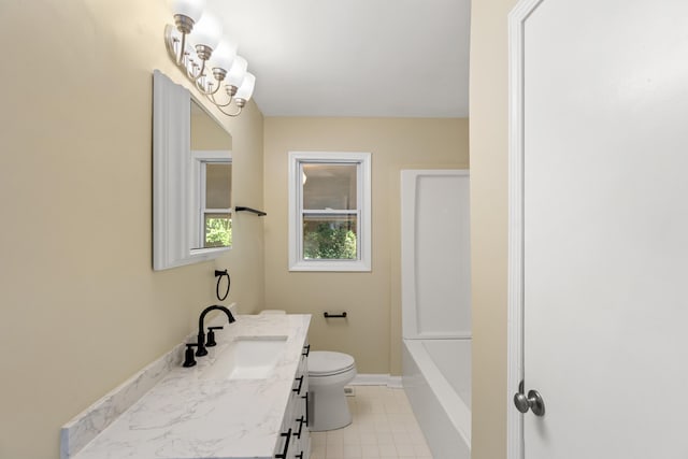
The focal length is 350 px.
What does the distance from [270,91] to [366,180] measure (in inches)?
42.4

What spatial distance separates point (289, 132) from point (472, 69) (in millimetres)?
2007

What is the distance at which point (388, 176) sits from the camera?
3.13m

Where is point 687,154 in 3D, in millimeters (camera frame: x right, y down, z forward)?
(529, -116, 540)

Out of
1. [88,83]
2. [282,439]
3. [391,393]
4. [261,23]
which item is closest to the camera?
[88,83]

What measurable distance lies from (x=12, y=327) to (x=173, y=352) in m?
0.75

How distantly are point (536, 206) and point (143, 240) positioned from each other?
1.21 m

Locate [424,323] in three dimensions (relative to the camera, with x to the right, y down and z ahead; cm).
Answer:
(71, 83, 312)

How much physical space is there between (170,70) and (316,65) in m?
1.04

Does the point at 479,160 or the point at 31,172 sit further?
the point at 479,160

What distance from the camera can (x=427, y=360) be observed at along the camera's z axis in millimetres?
2637

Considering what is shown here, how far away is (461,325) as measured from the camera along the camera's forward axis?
3.15 metres

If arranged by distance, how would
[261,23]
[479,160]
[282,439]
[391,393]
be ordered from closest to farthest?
1. [282,439]
2. [479,160]
3. [261,23]
4. [391,393]

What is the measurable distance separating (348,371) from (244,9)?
2.22m

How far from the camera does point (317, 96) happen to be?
8.77ft

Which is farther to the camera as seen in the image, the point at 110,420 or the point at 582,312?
the point at 110,420

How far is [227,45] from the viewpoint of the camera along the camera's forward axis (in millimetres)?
1612

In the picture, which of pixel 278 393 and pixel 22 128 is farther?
pixel 278 393

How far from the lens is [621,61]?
657 mm

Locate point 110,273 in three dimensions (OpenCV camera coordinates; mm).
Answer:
(-664, 125, 995)

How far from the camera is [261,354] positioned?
5.57ft

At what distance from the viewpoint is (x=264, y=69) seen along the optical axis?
88.4 inches

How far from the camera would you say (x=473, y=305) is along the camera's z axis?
4.49 feet
